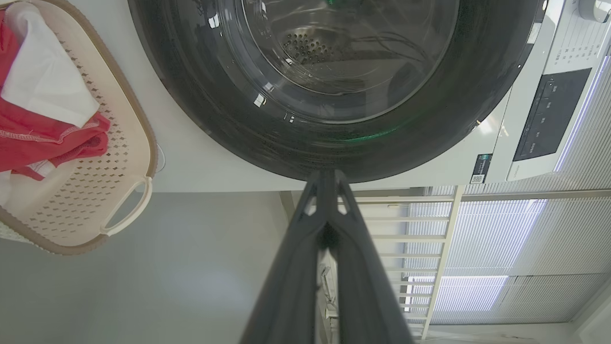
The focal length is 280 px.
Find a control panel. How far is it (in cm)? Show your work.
Location: (549, 115)
Opposite edges: (531, 158), (567, 71)
Span in the image = sqrt((567 - 531)^2 + (158 - 71)^2) = 94 px
Real span: about 18.5 cm
Distance from the camera = focal length * real span / span in the image = 280 * 18.5 / 94 = 55.1 cm
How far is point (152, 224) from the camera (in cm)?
67.8
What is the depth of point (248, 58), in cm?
42.2
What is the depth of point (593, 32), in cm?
47.3
